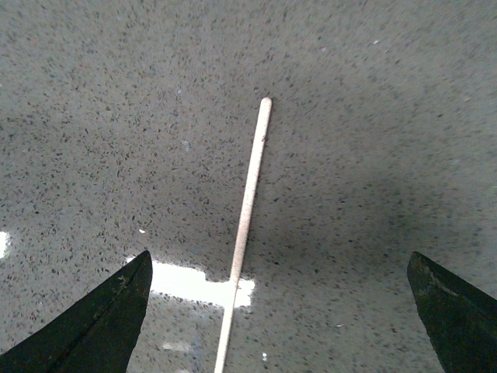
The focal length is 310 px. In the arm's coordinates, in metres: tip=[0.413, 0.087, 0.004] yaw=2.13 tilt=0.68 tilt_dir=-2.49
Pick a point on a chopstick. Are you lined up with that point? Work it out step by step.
Chopstick: pixel (247, 218)
Spot straight below the gripper: (271, 248)
Offset right in the image ≈ -0.015 m
Offset up in the image ≈ 0.019 m
Image right, in the arm's axes = (cos(yaw), sin(yaw)) = (cos(2.13), sin(2.13)) = (-0.531, 0.848)
Image up, in the arm's axes = (-sin(yaw), cos(yaw)) = (-0.848, -0.531)
Move = offset right × image right + offset up × image up = -0.015 × (-0.531, 0.848) + 0.019 × (-0.848, -0.531) = (-0.008, -0.023) m
Goal = tip + move = (0.413, 0.087) + (-0.008, -0.023) = (0.405, 0.064) m
Length of the move = √((-0.008)² + (-0.023)²) = 0.024 m
Lined up (within 0.02 m)? 0.024 ≥ 0.02, so no
